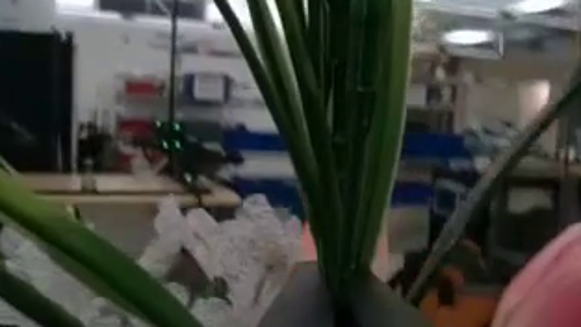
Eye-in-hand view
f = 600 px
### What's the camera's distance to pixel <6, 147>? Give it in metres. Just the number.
3.059

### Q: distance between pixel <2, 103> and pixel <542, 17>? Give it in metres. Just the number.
3.888

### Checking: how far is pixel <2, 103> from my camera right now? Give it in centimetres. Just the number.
317.1

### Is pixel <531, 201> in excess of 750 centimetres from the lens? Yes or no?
No.

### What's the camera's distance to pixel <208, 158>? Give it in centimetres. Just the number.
307.9

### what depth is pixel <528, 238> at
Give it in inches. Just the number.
158.2

